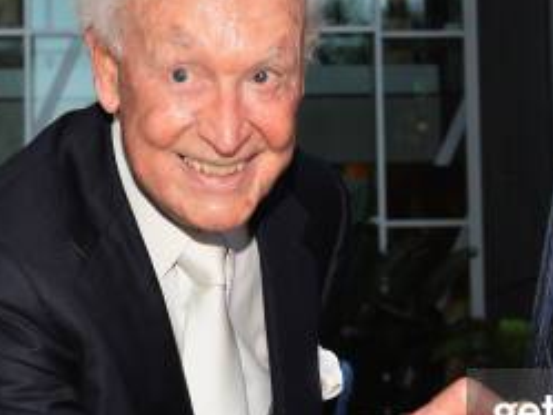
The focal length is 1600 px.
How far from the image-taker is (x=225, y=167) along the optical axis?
65.9 inches

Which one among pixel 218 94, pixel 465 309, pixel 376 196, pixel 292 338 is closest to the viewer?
pixel 218 94

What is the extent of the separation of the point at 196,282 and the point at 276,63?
1.15ft

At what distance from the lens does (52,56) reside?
15.8 metres

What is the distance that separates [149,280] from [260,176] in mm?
163

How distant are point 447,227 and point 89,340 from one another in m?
14.0

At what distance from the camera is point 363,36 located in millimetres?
15869

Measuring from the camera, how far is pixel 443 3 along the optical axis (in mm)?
15818

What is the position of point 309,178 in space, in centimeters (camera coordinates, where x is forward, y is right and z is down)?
(222, 5, -4)

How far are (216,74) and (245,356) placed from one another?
0.49 meters

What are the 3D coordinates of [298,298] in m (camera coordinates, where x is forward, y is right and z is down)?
(1.99, 0.03, 0.11)

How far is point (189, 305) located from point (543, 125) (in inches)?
377

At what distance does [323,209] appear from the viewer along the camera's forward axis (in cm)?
219

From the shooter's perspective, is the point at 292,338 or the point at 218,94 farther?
the point at 292,338

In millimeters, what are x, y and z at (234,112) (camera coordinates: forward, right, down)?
(1604, -42, -95)

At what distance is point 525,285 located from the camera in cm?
1176

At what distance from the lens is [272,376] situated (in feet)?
6.19

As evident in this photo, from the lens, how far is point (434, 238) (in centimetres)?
1328

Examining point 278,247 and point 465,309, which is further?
point 465,309

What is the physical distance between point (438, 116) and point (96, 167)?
14.1m

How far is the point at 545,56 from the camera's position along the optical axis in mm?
11313

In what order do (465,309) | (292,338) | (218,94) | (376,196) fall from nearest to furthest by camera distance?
1. (218,94)
2. (292,338)
3. (465,309)
4. (376,196)
